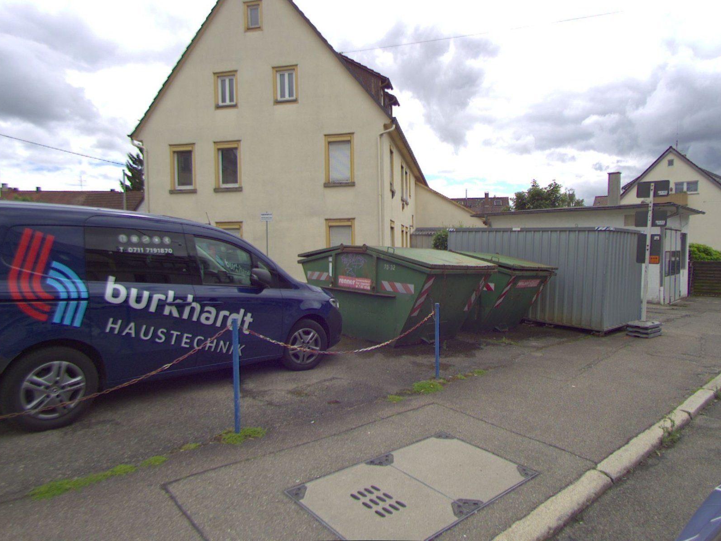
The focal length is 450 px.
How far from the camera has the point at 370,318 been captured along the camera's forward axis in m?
7.49

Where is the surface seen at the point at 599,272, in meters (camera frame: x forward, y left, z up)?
(8.99, -4.86, -0.03)

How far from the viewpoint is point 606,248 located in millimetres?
9619

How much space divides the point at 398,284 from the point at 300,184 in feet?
36.7

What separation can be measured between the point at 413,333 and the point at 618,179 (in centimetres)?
2139

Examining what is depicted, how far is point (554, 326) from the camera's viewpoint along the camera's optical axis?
31.6ft

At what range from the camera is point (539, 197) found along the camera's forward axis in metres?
26.6

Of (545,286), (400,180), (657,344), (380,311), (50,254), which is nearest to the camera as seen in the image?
(50,254)

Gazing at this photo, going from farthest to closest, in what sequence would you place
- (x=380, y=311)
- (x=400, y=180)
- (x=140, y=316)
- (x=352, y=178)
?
(x=400, y=180) → (x=352, y=178) → (x=380, y=311) → (x=140, y=316)

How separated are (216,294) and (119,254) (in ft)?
3.14

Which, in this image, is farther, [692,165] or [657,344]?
[692,165]

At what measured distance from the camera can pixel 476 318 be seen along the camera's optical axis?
28.5ft

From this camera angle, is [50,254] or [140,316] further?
[140,316]

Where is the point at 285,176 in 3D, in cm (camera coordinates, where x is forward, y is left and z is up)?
(1735, 288, 349)

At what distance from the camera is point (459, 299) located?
7.46 metres

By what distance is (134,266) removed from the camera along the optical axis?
4797mm

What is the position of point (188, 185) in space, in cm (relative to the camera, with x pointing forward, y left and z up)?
(1837, 702, 336)

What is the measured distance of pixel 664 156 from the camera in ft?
150

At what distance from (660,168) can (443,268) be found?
50.8 meters

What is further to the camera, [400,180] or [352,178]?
[400,180]

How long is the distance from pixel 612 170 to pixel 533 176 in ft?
14.6

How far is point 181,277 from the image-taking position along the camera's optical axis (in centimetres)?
442

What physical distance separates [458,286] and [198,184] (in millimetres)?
14079
